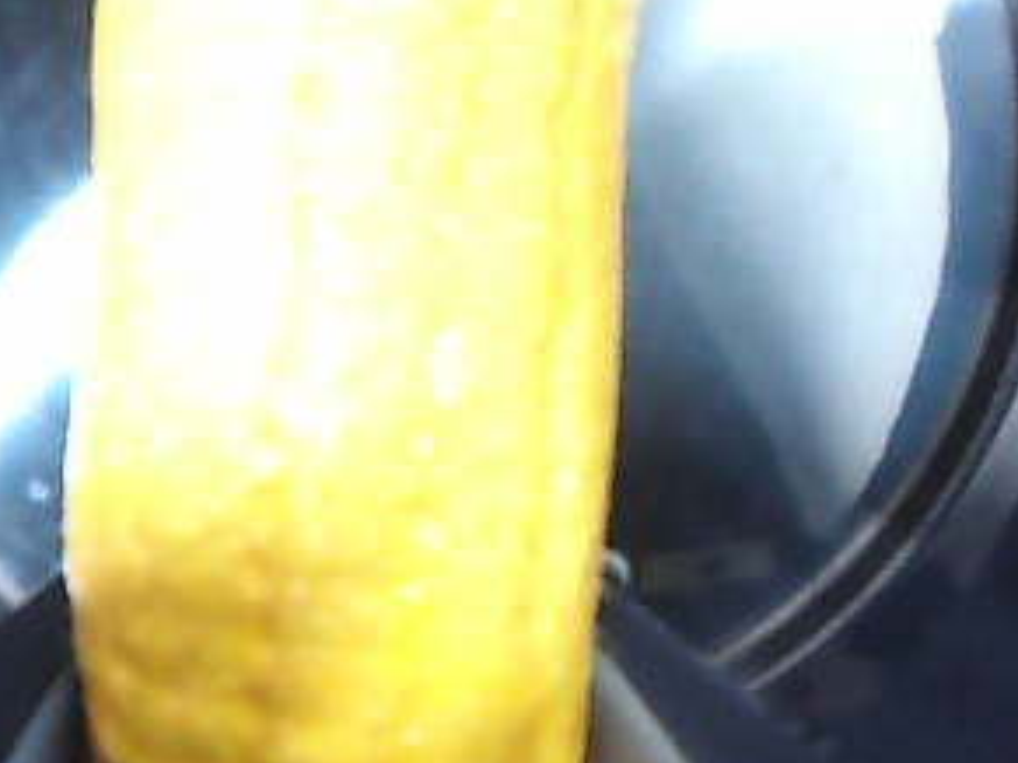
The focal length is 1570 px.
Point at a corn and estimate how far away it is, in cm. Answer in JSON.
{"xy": [365, 194], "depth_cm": 9.8}
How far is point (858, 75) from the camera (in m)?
0.18
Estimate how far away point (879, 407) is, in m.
0.18
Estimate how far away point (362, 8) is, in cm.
9.8
